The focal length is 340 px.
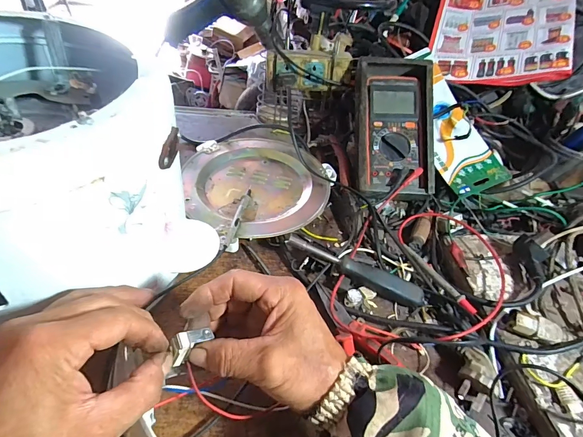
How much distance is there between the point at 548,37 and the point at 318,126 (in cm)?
40.1

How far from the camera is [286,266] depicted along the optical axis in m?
0.413

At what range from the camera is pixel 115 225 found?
0.250 meters

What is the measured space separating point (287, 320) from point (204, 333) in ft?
0.208

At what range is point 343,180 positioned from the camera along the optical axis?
0.504m

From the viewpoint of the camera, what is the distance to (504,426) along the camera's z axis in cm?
32.0

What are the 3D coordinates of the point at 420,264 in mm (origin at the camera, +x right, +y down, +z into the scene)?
(157, 56, 417)

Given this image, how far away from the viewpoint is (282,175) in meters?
0.513

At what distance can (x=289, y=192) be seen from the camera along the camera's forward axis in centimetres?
48.4

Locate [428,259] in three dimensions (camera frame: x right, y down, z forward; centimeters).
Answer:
(17.6, 5.3, 44.1)

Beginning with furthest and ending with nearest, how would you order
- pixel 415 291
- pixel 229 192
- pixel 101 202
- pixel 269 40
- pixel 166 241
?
pixel 269 40 > pixel 229 192 > pixel 415 291 > pixel 166 241 > pixel 101 202

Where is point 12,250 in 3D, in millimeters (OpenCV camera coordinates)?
(-174, 20, 214)

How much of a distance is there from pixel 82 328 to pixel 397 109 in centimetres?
48.3

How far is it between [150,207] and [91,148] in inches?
2.89

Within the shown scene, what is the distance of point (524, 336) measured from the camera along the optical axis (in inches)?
13.72

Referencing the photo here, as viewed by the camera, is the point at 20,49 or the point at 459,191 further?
the point at 459,191

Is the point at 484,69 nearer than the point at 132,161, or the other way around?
the point at 132,161

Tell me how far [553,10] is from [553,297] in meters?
0.510

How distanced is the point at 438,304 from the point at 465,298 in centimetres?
2.9

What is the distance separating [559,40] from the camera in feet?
1.795

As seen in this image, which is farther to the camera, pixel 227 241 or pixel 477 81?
pixel 477 81

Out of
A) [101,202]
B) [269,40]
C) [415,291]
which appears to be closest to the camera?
[101,202]

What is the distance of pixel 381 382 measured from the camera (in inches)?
9.35
